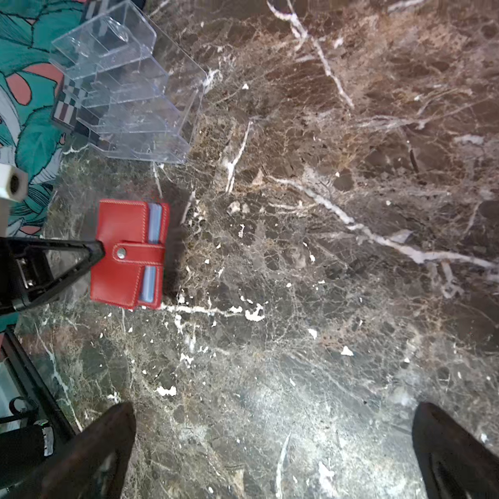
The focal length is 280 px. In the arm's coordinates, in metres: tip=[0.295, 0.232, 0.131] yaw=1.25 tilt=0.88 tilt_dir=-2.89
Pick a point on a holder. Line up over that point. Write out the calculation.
Holder: at (126, 254)
Going straight down, the gripper lands at: (366, 374)
Offset right in the picture: about -0.223 m
Offset up in the picture: about 0.096 m
Picture right, in the arm's axes = (cos(yaw), sin(yaw)) = (cos(1.25), sin(1.25)) = (0.315, 0.949)
Picture up, in the arm's axes = (-sin(yaw), cos(yaw)) = (-0.949, 0.315)
Move = offset right * picture right + offset up * picture up = -0.223 * (0.315, 0.949) + 0.096 * (-0.949, 0.315) = (-0.161, -0.181) m
New position = tip + move = (0.295, 0.232) + (-0.161, -0.181) = (0.134, 0.051) m
Distance to move = sqrt((-0.161)^2 + (-0.181)^2) = 0.242 m
Lined up already (within 0.02 m)? 0.242 >= 0.02, so no
